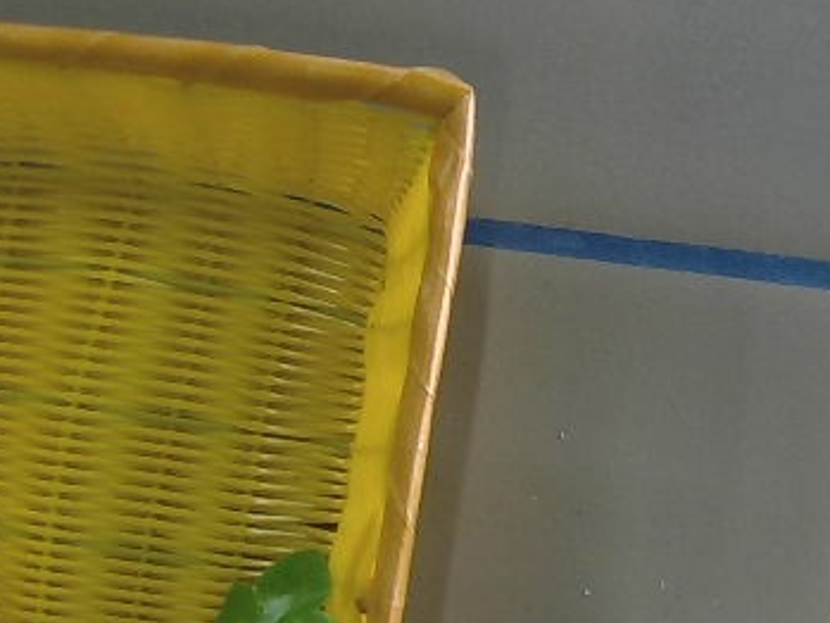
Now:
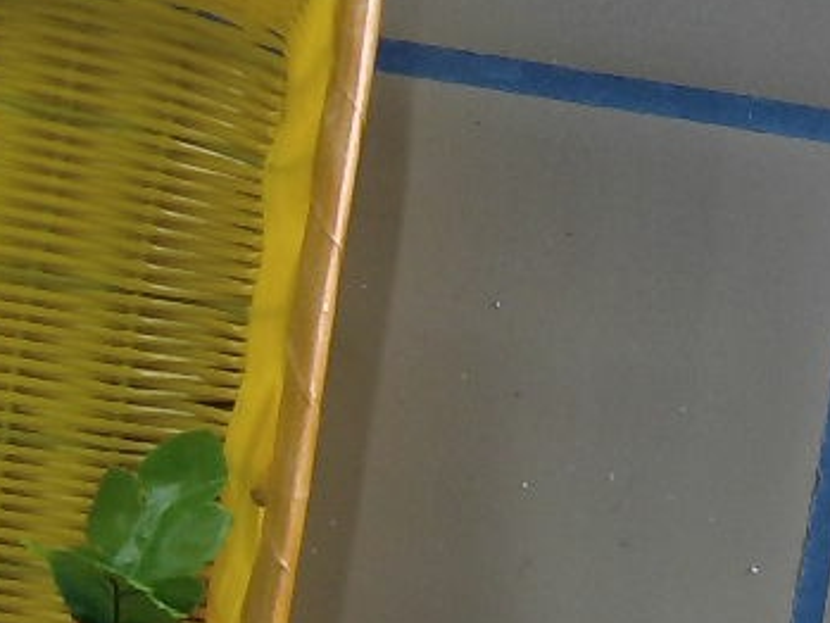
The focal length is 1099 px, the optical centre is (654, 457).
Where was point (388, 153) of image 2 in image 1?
[470, 311]
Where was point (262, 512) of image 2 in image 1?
[365, 618]
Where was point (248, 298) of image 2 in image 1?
[351, 435]
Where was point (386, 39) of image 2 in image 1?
[470, 223]
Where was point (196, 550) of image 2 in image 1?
out of view
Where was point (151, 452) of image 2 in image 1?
[267, 569]
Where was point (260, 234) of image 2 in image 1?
[362, 381]
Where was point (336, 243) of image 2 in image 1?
[430, 393]
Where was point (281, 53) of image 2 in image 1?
[382, 233]
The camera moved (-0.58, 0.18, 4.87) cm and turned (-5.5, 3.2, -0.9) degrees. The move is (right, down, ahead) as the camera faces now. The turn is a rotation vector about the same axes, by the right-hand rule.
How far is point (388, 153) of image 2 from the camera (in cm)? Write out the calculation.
In image 1: (470, 311)
Lens distortion: small
Corrected for the turn = (470, 311) rotated by (5.5, -3.2, 0.9) degrees = (406, 196)
Shift in y = 196 − 153 = 43 px
Pixels from centre = 196 − 457 = -261 px
Depth = (focal length × move down − pixels from centre × move ahead) / shift = (1099 × 0.18 − (-261) × 4.87) / 43 = (197.82 − (-1271.07)) / 43 = 1468.89 / 43 = 34.2 cm
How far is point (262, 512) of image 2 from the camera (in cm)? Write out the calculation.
In image 1: (365, 618)
Lens distortion: small
Corrected for the turn = (365, 618) rotated by (5.5, -3.2, 0.9) degrees = (300, 508)
Shift in x = 300 − 262 = 38 px
Pixels from centre = 300 − 654 = -354 px
Depth = (focal length × move right − pixels from centre × move ahead) / shift = (1099 × (-0.58) − (-354) × 4.87) / 38 = (-637.42 − (-1723.98)) / 38 = 1086.56 / 38 = 28.6 cm
